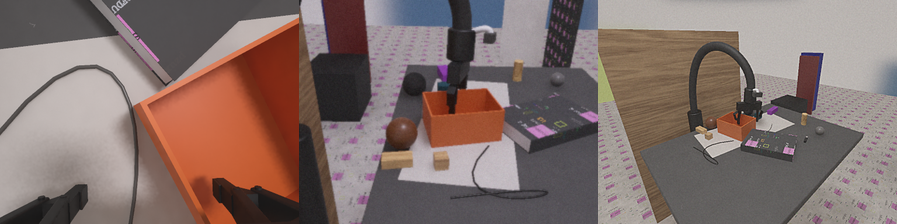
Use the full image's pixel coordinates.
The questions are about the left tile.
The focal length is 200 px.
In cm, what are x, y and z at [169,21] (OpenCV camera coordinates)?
(1.6, -7.1, 15.2)

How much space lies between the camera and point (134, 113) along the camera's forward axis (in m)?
0.182

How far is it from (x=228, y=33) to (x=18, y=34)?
7.62 inches

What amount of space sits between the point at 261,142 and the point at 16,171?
0.231 m

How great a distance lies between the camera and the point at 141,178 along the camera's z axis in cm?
18.4

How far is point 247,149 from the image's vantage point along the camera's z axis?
19.4cm

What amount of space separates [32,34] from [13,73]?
0.125ft

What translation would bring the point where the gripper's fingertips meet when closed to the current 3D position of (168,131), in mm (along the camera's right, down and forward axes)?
(17, -46, 21)

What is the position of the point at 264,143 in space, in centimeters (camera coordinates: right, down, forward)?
(11.6, 3.2, 19.6)

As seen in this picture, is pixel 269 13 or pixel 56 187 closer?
pixel 56 187

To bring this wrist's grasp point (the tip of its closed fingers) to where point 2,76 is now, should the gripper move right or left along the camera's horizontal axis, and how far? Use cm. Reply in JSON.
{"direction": "left", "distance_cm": 12.7}

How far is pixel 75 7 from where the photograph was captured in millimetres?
175

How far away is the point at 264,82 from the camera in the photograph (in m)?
0.184

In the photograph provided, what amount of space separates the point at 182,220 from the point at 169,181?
0.132ft

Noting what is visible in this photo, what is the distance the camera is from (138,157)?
0.591ft

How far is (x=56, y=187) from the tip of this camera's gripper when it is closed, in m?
0.085

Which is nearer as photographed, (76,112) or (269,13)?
(76,112)

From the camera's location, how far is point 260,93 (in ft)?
0.641

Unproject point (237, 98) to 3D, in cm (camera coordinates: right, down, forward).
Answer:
(8.7, -1.3, 19.2)

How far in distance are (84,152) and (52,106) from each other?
5.0 cm

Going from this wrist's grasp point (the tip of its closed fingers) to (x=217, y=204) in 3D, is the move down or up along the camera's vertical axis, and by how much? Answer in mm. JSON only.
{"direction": "down", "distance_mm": 25}

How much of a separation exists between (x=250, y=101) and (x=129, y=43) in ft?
0.428

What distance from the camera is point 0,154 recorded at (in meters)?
0.168

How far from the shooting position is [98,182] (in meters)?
0.179
